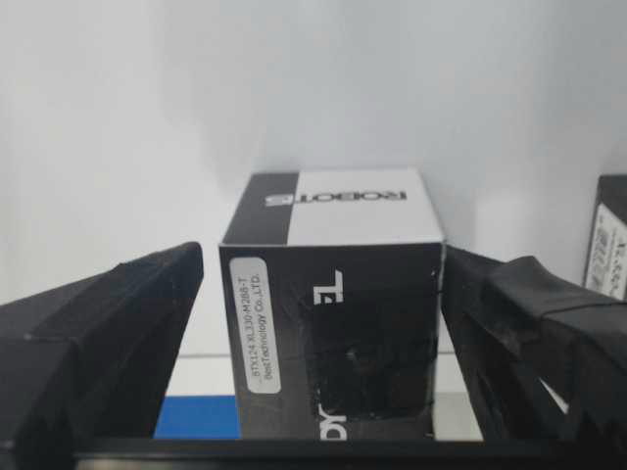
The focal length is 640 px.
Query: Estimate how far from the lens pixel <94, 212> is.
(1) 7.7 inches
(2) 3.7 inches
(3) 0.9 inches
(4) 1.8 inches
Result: 1
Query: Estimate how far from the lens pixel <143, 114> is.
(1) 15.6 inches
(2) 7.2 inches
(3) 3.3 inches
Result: 2
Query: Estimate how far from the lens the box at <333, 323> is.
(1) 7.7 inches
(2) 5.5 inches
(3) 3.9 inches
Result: 2
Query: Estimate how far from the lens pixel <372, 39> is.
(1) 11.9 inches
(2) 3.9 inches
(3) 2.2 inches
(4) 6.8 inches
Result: 4
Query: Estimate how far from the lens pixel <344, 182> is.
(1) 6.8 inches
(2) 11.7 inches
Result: 1
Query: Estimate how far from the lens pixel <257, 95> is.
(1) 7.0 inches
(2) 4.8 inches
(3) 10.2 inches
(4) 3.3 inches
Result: 1
